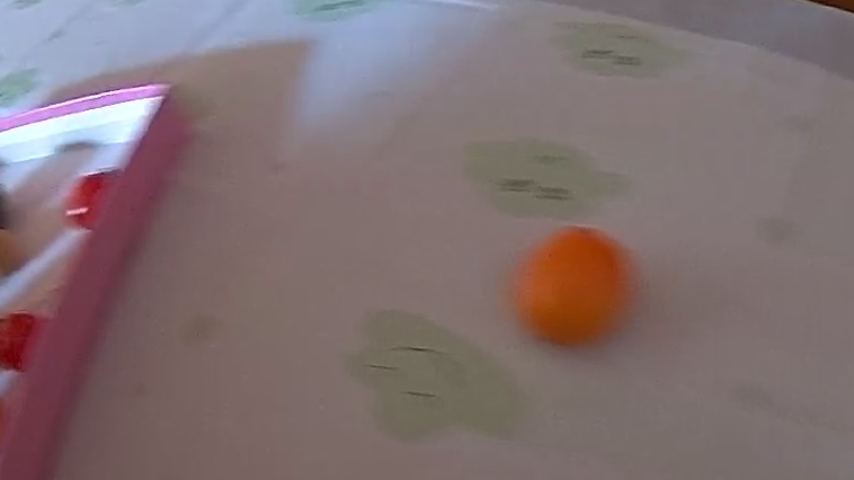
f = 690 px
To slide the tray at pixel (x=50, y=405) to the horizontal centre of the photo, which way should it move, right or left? right
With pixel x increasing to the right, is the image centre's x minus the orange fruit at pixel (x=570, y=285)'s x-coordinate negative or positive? negative
